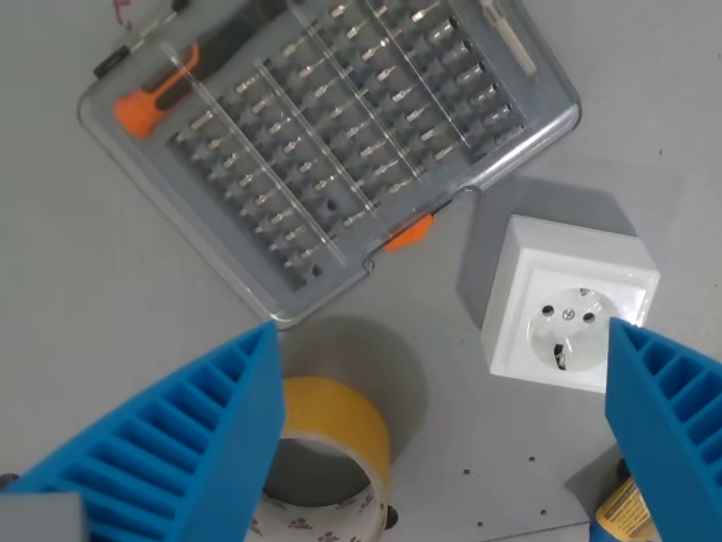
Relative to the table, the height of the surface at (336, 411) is 0.027 metres.
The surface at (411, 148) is 0.015 metres above the table.
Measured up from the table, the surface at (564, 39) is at 0.000 metres.
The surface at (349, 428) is 0.035 metres above the table.
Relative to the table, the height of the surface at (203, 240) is 0.017 metres.
